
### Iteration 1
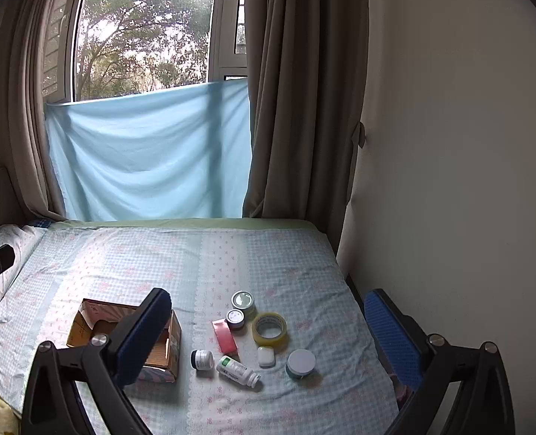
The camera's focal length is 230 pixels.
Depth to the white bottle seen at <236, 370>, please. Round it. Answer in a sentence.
Looking through the camera, the white bottle seen at <236, 370> is about 46 centimeters away.
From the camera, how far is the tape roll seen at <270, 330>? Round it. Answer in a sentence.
The camera is separated from the tape roll seen at <270, 330> by 60 centimeters.
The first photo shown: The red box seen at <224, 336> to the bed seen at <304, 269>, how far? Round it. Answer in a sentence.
Measured point to point, the red box seen at <224, 336> and the bed seen at <304, 269> are 39 centimeters apart.

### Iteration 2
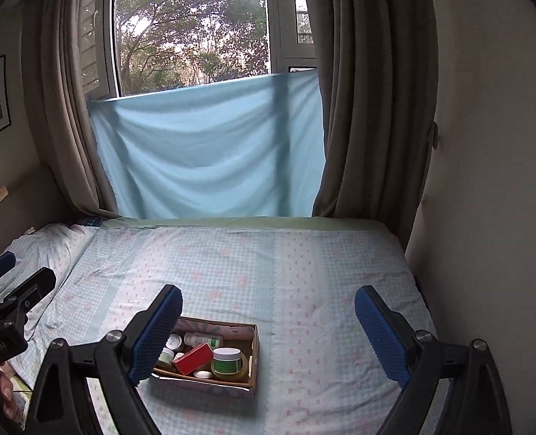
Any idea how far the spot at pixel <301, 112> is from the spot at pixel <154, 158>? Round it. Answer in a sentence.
The Euclidean distance from the spot at pixel <301, 112> to the spot at pixel <154, 158> measures 80 centimeters.
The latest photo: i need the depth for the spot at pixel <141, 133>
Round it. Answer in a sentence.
The camera sees the spot at pixel <141, 133> at a depth of 105 centimeters.
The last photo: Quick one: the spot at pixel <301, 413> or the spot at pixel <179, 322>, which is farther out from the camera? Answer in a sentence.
Of the spot at pixel <179, 322> and the spot at pixel <301, 413>, the more distant from the viewpoint is the spot at pixel <179, 322>.
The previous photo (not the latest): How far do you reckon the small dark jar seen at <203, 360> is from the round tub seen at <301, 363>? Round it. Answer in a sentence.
In the real scene, the small dark jar seen at <203, 360> and the round tub seen at <301, 363> are separated by 24 centimeters, point to point.
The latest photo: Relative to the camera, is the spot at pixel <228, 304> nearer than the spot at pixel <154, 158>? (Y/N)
Y
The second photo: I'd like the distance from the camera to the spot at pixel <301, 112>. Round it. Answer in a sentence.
The distance between the lens and the spot at pixel <301, 112> is 97 centimeters.
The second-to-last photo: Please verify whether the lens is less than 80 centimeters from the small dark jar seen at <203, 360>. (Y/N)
Y
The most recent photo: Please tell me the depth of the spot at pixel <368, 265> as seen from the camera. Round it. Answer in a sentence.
The spot at pixel <368, 265> has a depth from the camera of 77 centimeters.
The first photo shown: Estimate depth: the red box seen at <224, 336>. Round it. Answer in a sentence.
From where the picture was taken, the red box seen at <224, 336> is about 54 centimeters away.
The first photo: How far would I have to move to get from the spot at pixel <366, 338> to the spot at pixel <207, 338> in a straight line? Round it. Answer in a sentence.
The 3D distance between the spot at pixel <366, 338> and the spot at pixel <207, 338> comes to 47 centimeters.
